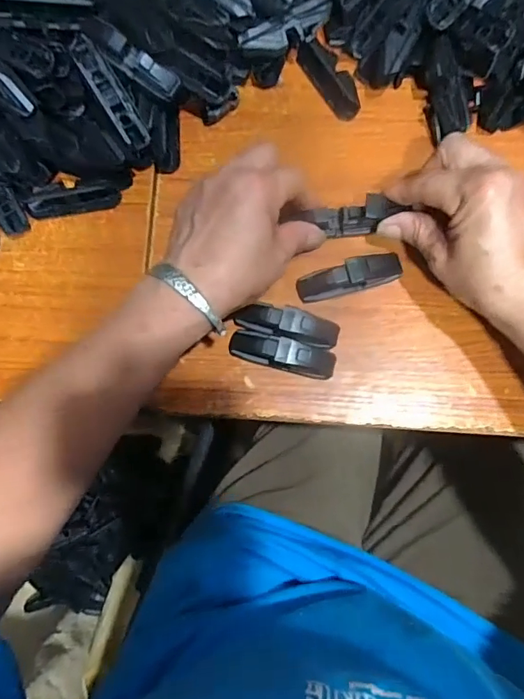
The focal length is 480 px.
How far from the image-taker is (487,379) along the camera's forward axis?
1.137 ft

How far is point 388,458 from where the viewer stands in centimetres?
54.6

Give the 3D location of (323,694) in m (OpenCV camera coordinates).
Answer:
(0.030, 0.170, 0.238)

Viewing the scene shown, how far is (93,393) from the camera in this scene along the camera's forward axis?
0.270 meters

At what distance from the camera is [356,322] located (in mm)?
355

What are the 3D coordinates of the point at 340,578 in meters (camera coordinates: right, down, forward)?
(0.064, 0.187, 0.395)

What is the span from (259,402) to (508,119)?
11.42 inches

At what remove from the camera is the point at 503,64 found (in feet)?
1.186

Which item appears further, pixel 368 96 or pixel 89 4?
pixel 368 96

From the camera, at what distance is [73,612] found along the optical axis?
32.43 inches

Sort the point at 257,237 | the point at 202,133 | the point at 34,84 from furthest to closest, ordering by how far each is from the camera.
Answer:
1. the point at 202,133
2. the point at 34,84
3. the point at 257,237

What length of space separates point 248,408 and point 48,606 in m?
0.799

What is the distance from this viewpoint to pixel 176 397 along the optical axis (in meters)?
0.351

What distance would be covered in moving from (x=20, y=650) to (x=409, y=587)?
762 mm

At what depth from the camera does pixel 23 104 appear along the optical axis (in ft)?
1.083

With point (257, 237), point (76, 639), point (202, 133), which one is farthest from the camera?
point (76, 639)

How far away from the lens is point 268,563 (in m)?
0.387

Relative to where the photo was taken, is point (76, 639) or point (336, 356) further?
point (76, 639)

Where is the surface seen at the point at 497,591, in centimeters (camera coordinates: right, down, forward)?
(20.5, 21.1, 42.2)

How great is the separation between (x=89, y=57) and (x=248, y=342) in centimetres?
23.0

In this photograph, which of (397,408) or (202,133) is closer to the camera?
(397,408)

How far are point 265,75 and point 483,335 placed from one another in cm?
25.8

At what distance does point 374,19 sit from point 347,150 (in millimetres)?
96
